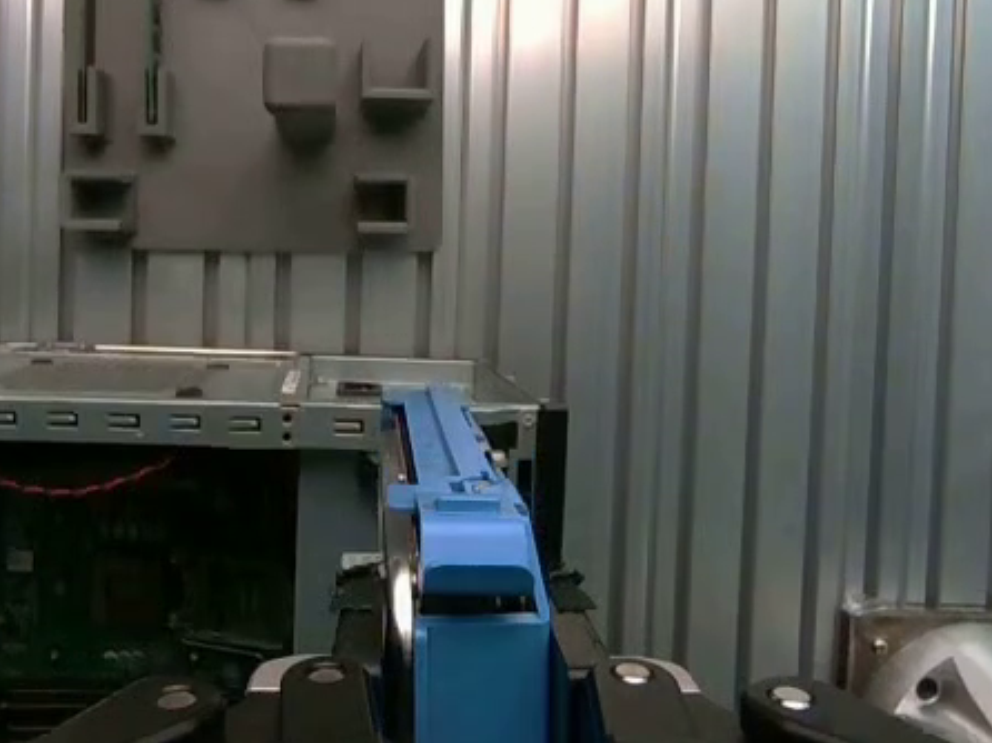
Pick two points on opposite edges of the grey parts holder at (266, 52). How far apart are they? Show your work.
Real size ≈ 20.2 cm
Endpoints: (64, 49), (440, 55)
Apparent size = sqrt((440 - 64)^2 + (55 - 49)^2) = 376 px
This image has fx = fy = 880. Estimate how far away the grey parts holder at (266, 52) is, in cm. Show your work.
Distance from the camera = focal length * real size / apparent size = 880 * 20.2 / 376 = 47.3 cm
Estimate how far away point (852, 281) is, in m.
0.52
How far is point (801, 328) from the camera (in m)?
0.52
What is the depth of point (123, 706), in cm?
10.3
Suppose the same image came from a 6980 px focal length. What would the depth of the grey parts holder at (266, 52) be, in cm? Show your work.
Distance from the camera = focal length * real size / apparent size = 6980 * 20.2 / 376 = 375.0 cm
